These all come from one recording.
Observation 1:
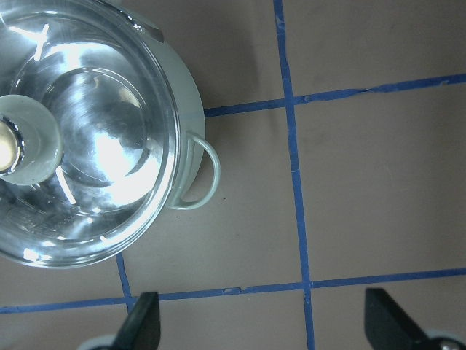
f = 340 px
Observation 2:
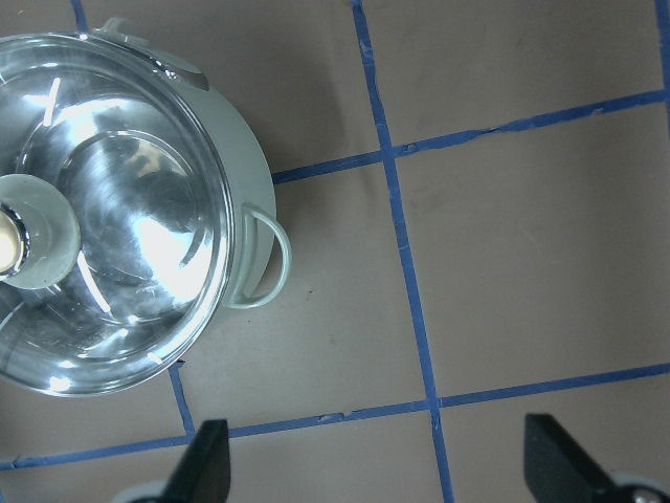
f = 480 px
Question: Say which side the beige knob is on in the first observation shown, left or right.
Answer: left

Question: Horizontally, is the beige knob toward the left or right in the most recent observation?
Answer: left

